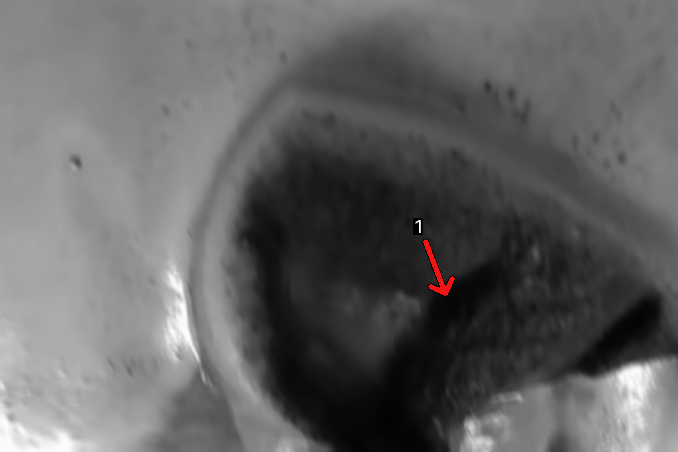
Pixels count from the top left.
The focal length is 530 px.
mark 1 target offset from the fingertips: Right: 0.008 metres, up: 0.031 metres and forward: 0.002 metres.
